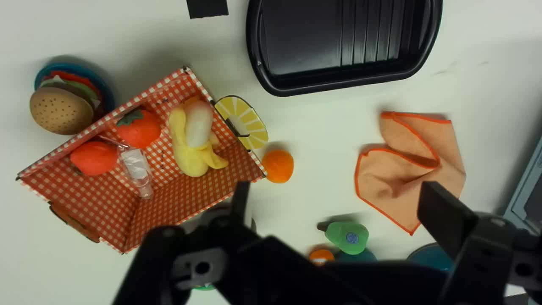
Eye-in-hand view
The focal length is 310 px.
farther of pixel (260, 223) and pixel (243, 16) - pixel (260, 223)
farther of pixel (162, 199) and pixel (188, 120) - pixel (162, 199)
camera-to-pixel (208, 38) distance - 41.5cm
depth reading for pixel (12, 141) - 45.8cm
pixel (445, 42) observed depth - 45.6cm
